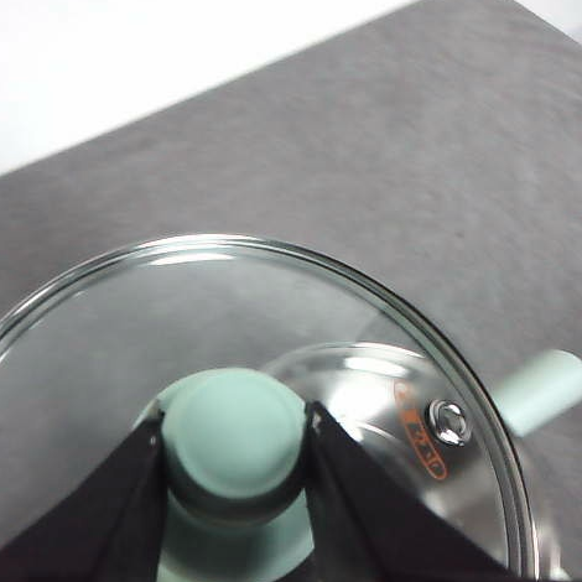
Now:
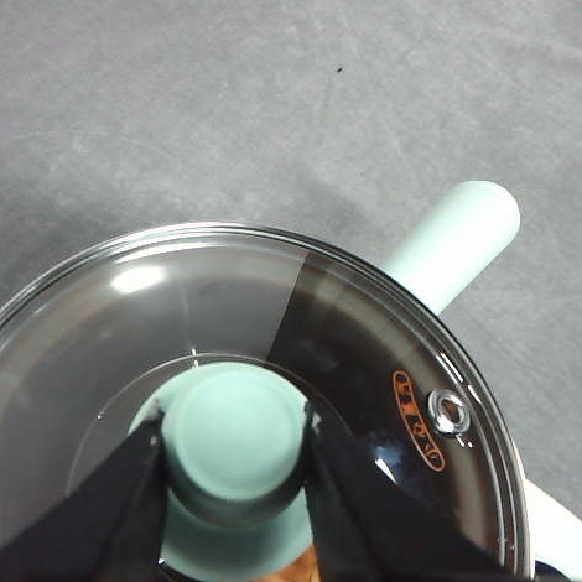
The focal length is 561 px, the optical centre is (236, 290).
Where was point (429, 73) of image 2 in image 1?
[530, 254]
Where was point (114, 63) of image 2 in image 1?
[292, 195]
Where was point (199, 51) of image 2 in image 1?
[356, 199]
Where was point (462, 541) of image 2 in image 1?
on the gripper
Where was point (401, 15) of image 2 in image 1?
[515, 204]
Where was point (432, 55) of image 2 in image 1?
[536, 240]
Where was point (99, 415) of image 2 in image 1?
hidden
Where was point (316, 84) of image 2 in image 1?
[440, 243]
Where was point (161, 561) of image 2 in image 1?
moved
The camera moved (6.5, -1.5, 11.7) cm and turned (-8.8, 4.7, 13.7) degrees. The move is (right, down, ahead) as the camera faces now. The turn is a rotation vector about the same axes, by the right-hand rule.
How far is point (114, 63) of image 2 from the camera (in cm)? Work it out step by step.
In image 1: (292, 195)
Lens distortion: small
With the camera's turn undone = (292, 195) rotated by (8.8, -4.7, -13.7) degrees = (212, 99)
Disparity in x = 212 - 114 = 98 px
Pixels from centre = 212 - 236 = -24 px
Depth = (focal length * move right - pixels from centre * move ahead) / disparity = (561 * 6.5 - (-24) * 11.7) / 98 = (3646.5 - (-280.8)) / 98 = 3927.3 / 98 = 40.1 cm
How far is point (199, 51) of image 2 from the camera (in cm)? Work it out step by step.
In image 1: (356, 199)
Lens distortion: small
With the camera's turn undone = (356, 199) rotated by (8.8, -4.7, -13.7) degrees = (277, 89)
Disparity in x = 277 - 199 = 78 px
Pixels from centre = 277 - 236 = 41 px
Depth = (focal length * move right - pixels from centre * move ahead) / disparity = (561 * 6.5 - 41 * 11.7) / 78 = (3646.5 - 479.7) / 78 = 3166.8 / 78 = 40.6 cm
